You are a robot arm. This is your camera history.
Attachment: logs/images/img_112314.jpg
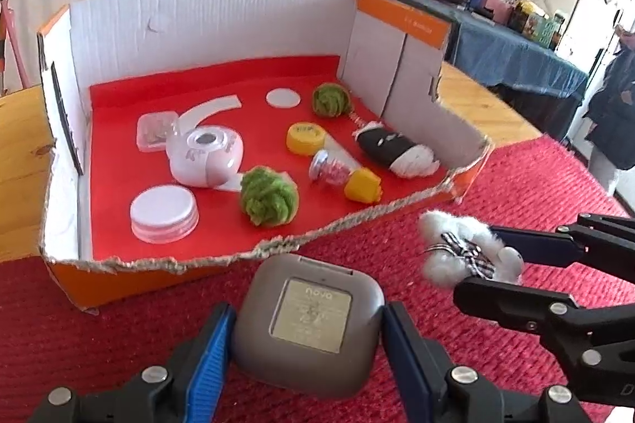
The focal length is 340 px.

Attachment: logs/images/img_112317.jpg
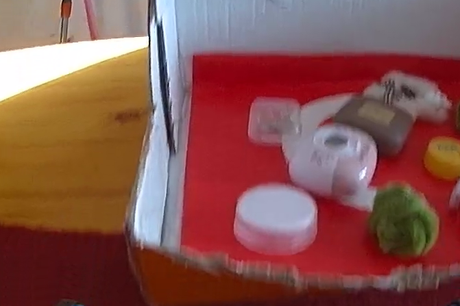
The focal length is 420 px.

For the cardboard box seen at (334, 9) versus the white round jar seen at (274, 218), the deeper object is the cardboard box.
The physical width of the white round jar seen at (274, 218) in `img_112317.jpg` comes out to 1.5 inches.
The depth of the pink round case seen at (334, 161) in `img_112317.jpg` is 8.4 inches.
